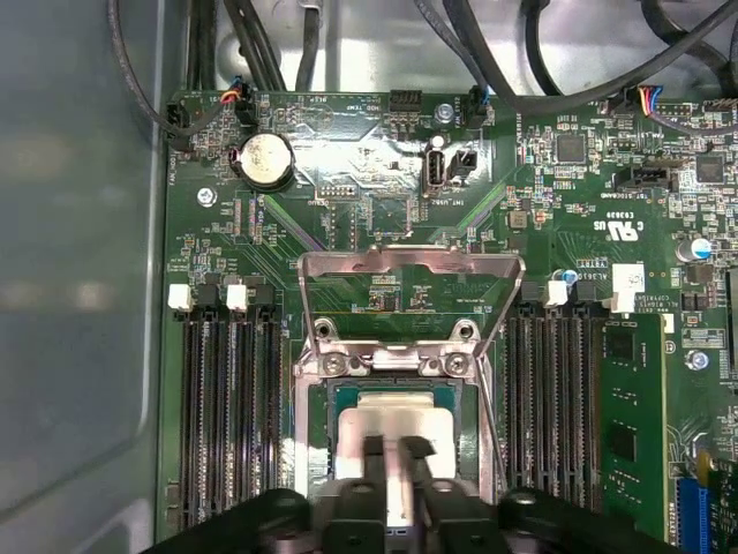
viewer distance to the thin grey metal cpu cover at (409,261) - 18 centimetres
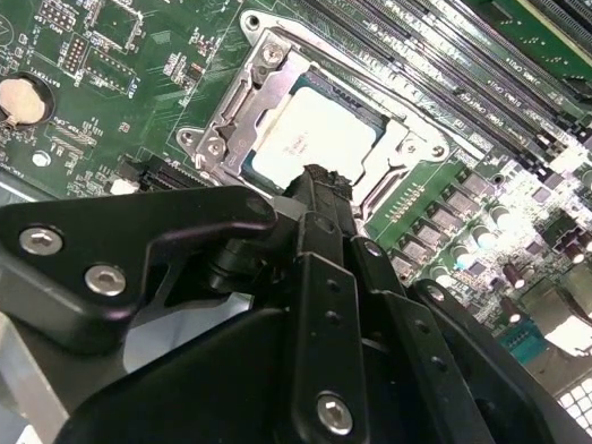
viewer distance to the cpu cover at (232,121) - 19 centimetres
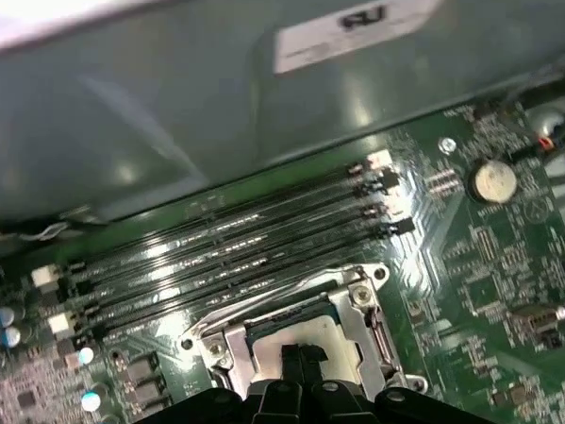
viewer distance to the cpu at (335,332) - 17 centimetres
